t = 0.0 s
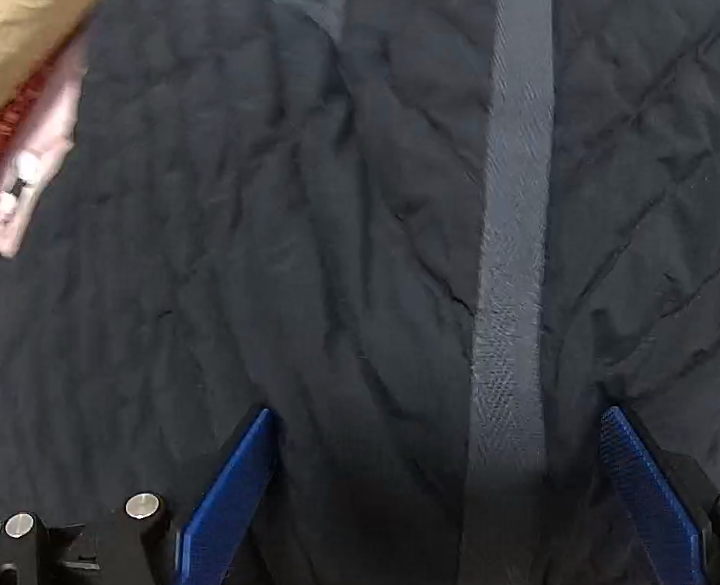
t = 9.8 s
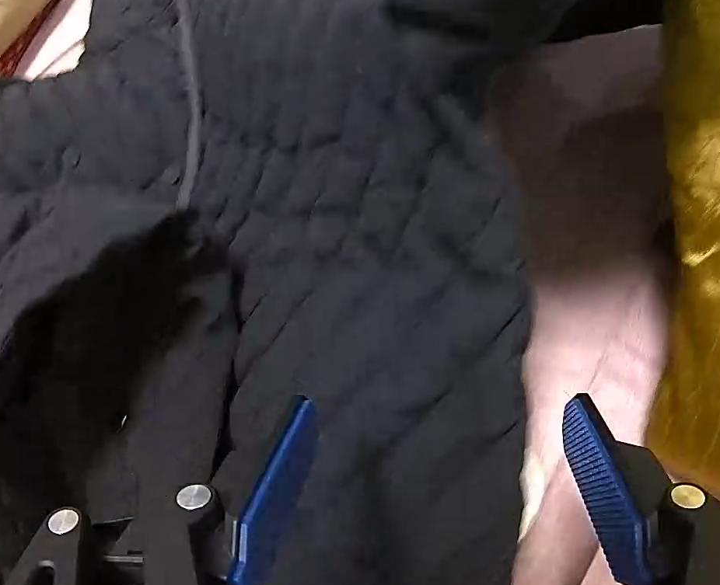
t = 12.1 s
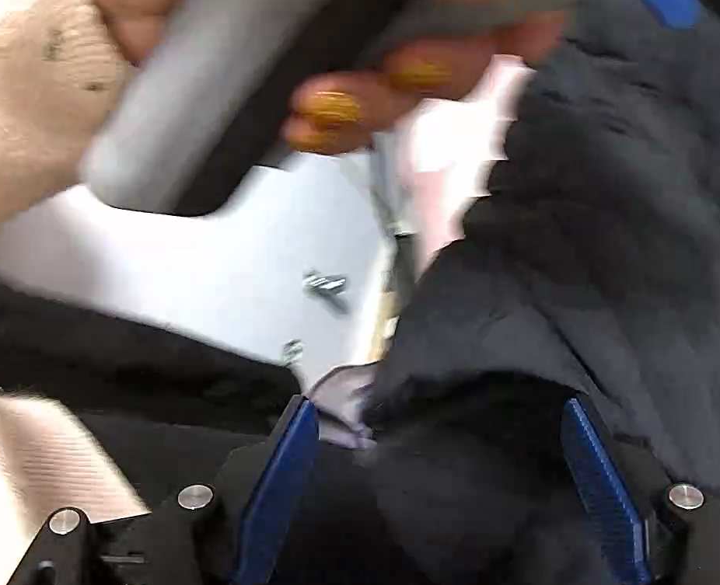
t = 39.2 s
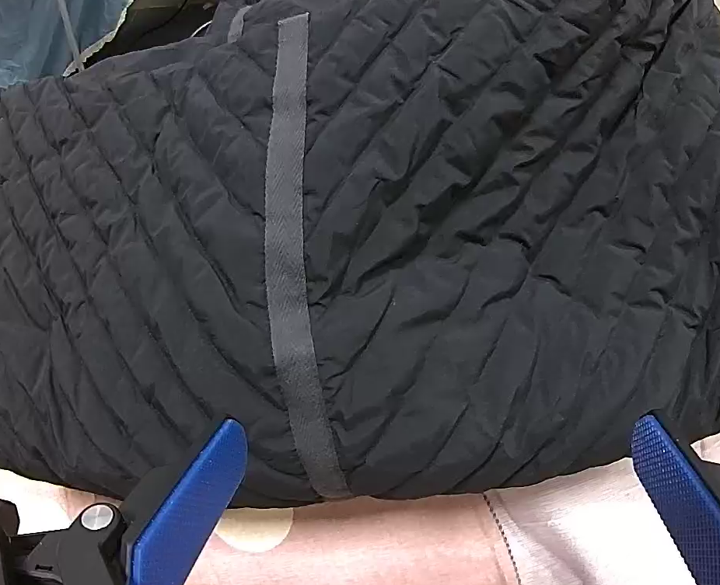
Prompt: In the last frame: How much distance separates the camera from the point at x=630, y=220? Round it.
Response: Depth: 20 cm.

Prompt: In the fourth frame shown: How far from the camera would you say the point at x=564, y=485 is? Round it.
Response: Its depth is about 32 cm.

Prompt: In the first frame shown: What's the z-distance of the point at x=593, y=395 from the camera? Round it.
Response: About 10 cm.

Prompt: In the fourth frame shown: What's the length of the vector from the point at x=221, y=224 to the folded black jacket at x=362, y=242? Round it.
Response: 6 cm or so.

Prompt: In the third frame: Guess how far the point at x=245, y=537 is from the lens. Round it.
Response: 7 cm.

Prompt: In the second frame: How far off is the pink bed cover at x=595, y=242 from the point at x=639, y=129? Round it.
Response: The distance is about 7 cm.

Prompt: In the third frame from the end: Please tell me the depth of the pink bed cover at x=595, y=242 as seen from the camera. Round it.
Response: The camera is 20 cm from the pink bed cover at x=595, y=242.

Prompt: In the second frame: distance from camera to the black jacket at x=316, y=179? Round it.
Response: Close to 22 cm.

